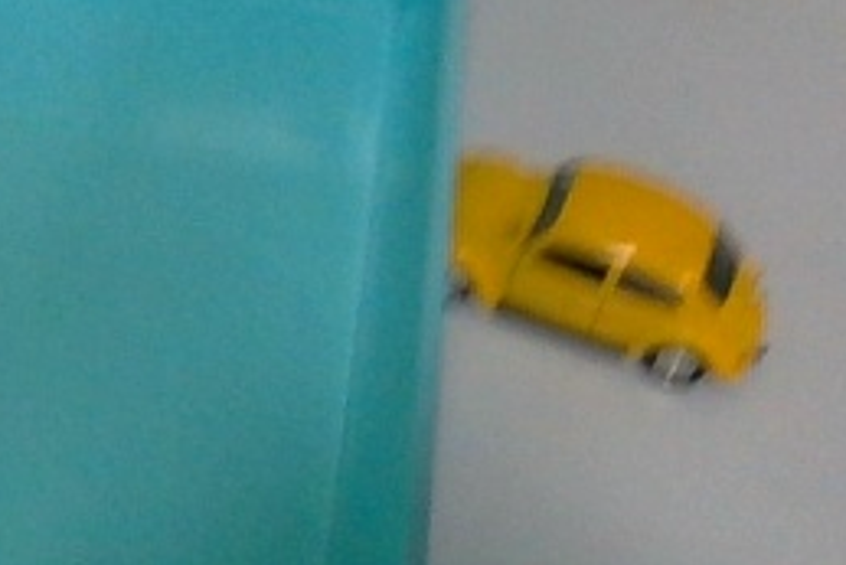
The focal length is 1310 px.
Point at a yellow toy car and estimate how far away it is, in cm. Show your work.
Pixel: (592, 249)
Edge pixels: (578, 336), (646, 176)
Size in pixels = √((646 − 578)² + (336 − 176)²) = 174 px
True size ≈ 4.9 cm
Depth = focal length × true size / size in pixels = 1310 × 4.9 / 174 = 36.9 cm
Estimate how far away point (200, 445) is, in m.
0.345
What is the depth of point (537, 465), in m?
0.357
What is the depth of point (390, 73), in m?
0.438
